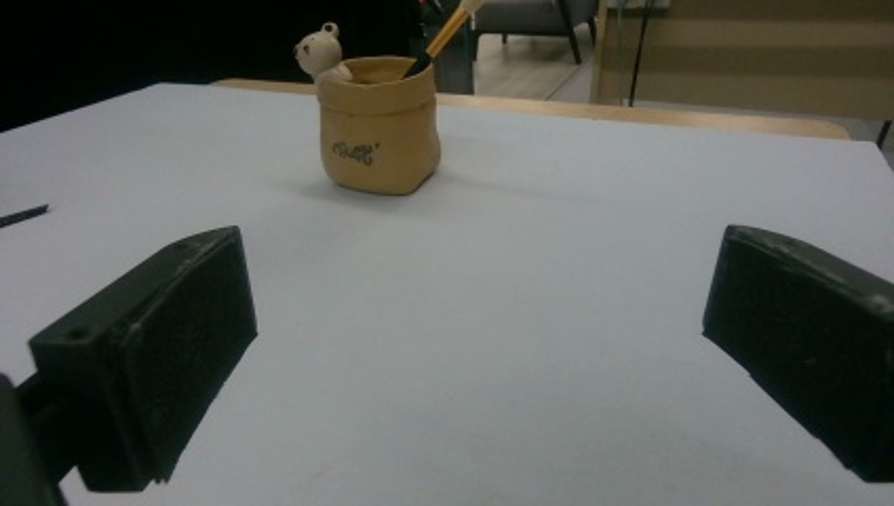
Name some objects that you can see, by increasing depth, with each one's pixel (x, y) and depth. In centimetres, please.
- white bear figurine: [319, 53]; 27.8 cm
- brown pen holder: [378, 127]; 28.8 cm

